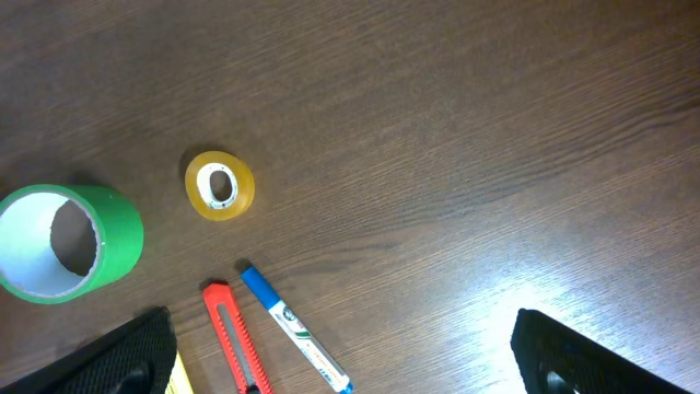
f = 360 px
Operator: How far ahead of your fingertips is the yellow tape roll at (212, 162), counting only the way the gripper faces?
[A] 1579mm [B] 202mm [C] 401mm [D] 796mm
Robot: B
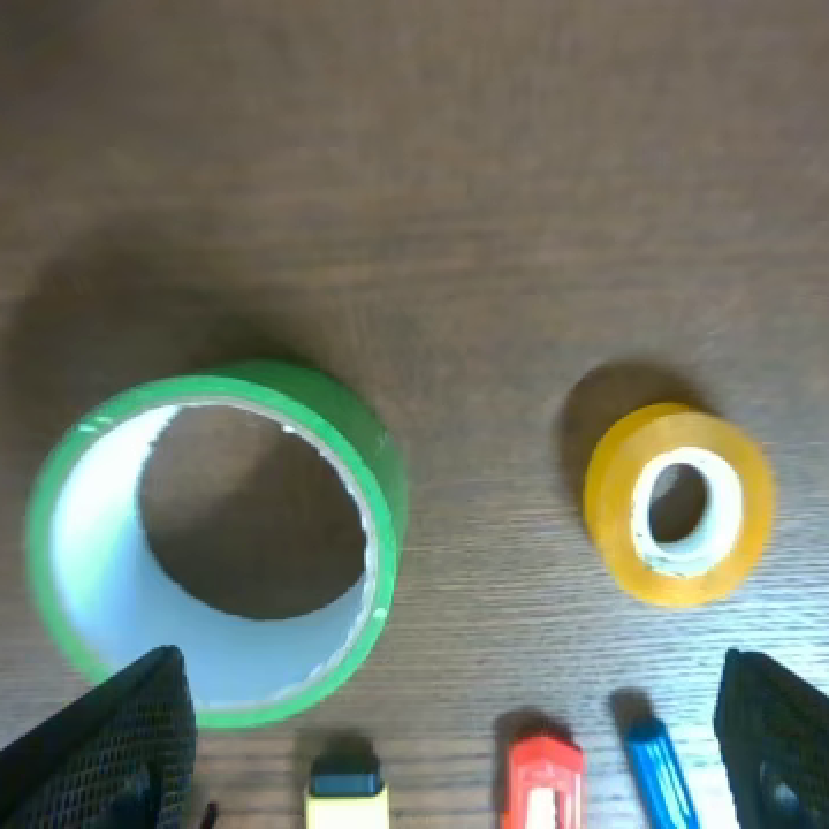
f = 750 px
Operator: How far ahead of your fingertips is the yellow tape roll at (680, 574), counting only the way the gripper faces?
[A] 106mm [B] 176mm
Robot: A
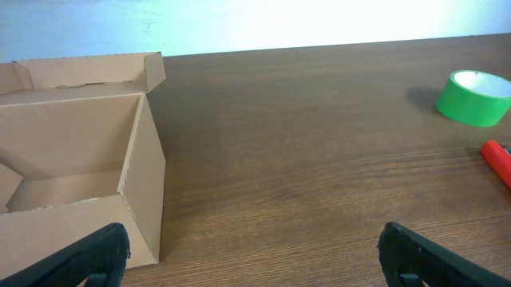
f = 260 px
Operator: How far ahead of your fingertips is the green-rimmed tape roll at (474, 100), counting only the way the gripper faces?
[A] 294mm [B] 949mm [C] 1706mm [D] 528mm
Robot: A
